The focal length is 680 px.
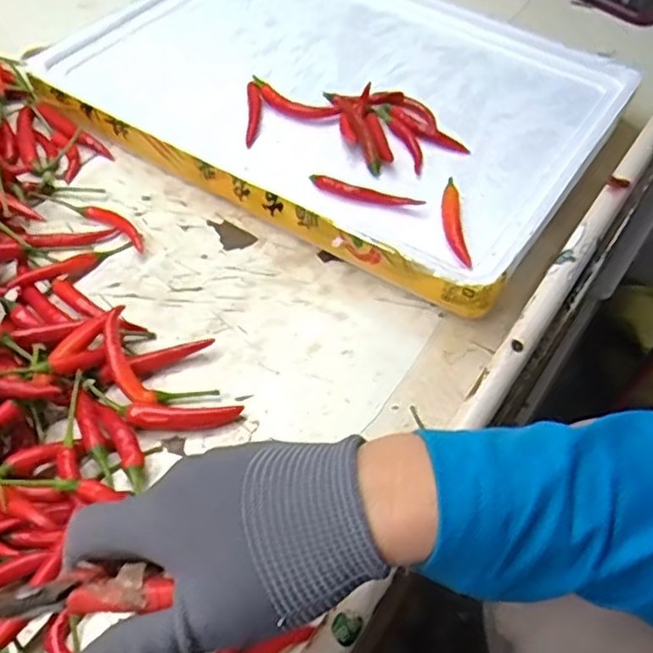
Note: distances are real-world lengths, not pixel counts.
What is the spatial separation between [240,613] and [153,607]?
3.1cm

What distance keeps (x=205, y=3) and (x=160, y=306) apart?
320 mm

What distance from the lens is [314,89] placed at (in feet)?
1.841

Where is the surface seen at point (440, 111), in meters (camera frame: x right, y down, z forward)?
(0.089, -0.166, 0.537)

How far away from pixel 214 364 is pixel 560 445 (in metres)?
0.227

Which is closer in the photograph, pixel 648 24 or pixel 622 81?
pixel 622 81

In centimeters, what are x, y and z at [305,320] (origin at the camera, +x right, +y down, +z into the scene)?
(-1.3, -0.3, 44.1)

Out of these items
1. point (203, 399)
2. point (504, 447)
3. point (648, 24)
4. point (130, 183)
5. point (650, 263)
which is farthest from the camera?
point (650, 263)

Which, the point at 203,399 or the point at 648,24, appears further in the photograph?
the point at 648,24

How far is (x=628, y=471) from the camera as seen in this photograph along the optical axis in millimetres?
252

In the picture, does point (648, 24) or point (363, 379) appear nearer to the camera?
point (363, 379)

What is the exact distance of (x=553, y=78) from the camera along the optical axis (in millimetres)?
576

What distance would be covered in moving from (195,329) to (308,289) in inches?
3.09

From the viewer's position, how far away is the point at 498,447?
257 millimetres

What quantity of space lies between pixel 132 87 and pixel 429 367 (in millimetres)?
337

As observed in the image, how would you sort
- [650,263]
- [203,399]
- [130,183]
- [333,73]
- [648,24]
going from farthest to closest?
1. [650,263]
2. [648,24]
3. [333,73]
4. [130,183]
5. [203,399]

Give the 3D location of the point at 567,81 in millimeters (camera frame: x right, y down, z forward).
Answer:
(203, -204, 574)

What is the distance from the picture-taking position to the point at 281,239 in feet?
1.579

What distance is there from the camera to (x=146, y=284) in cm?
45.4

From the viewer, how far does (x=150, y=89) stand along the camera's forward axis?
0.568 metres

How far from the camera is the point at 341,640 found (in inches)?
11.92

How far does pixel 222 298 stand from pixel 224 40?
0.896 feet

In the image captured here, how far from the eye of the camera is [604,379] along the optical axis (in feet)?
4.512
